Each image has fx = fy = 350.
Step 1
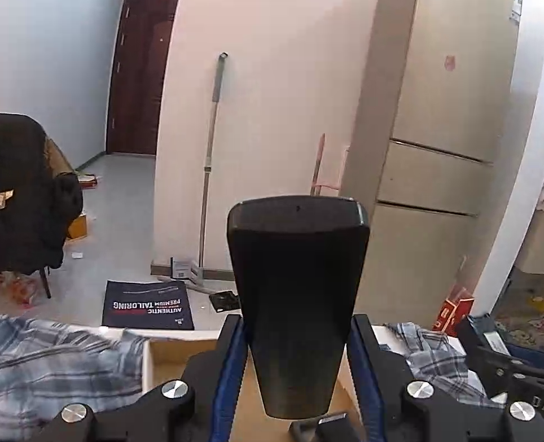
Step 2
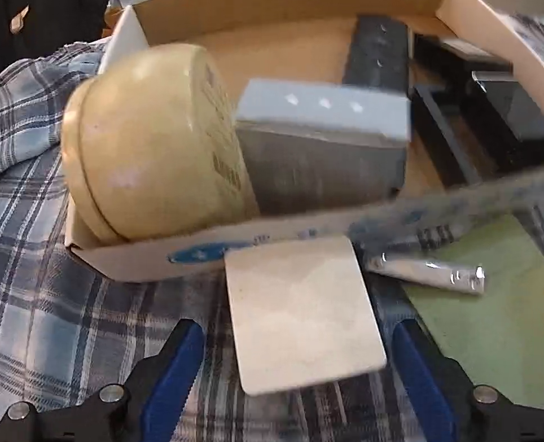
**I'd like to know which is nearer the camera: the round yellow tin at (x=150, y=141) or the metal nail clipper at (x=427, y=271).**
the round yellow tin

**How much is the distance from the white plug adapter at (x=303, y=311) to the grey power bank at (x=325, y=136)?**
0.05 m

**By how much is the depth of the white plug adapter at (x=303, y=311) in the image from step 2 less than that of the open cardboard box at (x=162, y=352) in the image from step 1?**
0.27 m

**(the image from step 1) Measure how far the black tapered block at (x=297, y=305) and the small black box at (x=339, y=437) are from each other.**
0.27 m

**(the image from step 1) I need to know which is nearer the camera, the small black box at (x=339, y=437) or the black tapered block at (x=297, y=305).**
the black tapered block

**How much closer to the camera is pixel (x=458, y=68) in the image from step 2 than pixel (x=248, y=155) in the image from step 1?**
1.52 m

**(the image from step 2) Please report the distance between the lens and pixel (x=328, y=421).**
0.11 m

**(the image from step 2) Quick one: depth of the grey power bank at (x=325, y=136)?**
0.09 m

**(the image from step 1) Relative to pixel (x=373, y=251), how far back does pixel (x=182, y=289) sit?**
0.37 m

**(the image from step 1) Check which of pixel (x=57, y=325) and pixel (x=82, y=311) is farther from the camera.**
pixel (x=82, y=311)

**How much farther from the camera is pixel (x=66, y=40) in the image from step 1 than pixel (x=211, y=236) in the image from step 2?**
2.28 m

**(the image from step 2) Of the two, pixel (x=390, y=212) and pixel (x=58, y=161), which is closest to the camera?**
pixel (x=390, y=212)

